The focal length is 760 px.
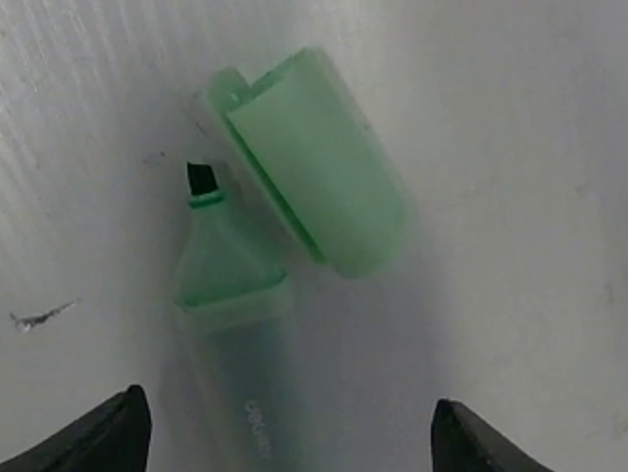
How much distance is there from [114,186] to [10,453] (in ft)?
0.212

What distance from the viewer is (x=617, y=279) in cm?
17.1

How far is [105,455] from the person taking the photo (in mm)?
117

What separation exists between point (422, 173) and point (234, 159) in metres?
0.038

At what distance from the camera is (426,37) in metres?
0.150

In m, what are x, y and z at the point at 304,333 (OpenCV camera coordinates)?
(-0.002, 0.021, 0.163)

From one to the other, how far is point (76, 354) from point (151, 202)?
0.037 metres

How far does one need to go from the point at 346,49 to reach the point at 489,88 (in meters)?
0.030

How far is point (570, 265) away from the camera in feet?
0.553

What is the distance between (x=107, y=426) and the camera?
12.0cm

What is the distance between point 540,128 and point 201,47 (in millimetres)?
70

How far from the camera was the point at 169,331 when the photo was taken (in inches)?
6.27

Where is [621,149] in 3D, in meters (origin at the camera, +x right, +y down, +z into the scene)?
(0.065, -0.018, 0.163)

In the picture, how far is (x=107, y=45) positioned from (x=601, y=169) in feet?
0.339

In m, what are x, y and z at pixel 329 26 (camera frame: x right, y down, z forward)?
(0.003, -0.039, 0.147)

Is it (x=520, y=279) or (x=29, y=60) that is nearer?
(x=29, y=60)

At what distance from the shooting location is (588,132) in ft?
0.527

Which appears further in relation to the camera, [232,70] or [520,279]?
[520,279]

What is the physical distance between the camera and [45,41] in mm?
141

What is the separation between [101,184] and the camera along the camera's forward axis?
149 mm

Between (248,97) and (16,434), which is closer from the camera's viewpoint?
(248,97)
